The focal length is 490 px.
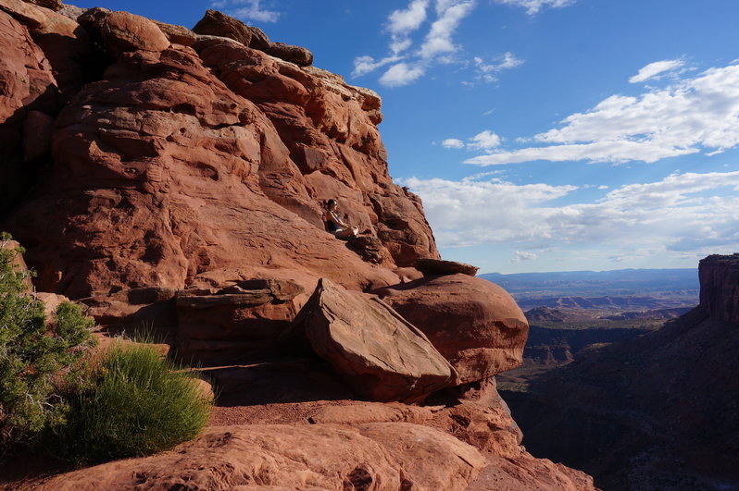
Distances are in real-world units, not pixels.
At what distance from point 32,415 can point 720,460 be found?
5621 cm

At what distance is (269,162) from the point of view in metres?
19.1

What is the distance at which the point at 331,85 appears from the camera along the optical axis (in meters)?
27.6

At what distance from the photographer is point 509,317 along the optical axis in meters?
13.7

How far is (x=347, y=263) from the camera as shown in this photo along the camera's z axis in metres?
16.7

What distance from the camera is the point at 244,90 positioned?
20697 mm

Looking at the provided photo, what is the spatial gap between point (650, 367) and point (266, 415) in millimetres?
77252

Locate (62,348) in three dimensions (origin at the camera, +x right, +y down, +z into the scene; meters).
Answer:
(-3.92, 1.31, 6.22)

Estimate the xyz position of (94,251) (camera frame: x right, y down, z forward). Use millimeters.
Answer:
(-7167, 170, 12704)

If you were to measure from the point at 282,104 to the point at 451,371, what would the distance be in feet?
49.1

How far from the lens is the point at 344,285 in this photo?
1592 cm

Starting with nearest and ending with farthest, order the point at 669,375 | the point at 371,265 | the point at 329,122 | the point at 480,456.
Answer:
the point at 480,456
the point at 371,265
the point at 329,122
the point at 669,375

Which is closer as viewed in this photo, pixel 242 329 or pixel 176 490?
pixel 176 490

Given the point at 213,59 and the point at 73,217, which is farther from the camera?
the point at 213,59

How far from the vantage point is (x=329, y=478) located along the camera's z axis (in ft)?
20.5

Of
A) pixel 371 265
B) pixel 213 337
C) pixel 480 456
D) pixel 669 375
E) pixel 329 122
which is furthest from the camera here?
pixel 669 375

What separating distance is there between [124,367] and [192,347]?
483cm

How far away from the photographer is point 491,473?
8.71 metres

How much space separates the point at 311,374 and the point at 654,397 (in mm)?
66289

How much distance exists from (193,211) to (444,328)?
26.5 feet

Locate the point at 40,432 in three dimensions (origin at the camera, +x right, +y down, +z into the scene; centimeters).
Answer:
(-383, 218, 566)

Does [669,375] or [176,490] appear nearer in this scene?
[176,490]

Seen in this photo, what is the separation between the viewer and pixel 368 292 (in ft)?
52.0
